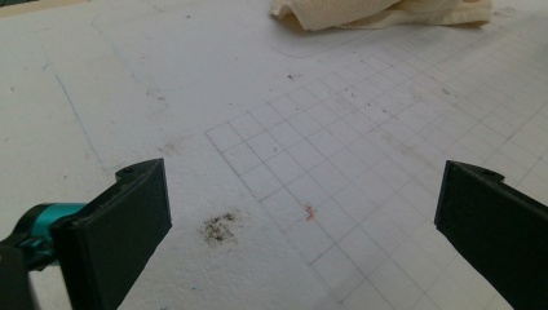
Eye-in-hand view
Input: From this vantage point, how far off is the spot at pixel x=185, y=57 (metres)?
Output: 0.268 metres.
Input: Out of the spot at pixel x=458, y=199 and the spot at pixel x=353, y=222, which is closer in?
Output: The spot at pixel x=458, y=199.
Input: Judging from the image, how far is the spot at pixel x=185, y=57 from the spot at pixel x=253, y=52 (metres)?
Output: 0.067 metres.
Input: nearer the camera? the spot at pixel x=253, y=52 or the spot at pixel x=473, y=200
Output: The spot at pixel x=473, y=200.
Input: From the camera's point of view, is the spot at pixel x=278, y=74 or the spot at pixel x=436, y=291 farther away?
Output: The spot at pixel x=278, y=74.
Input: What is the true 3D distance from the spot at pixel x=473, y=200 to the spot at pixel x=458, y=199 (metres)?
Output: 0.006 metres.
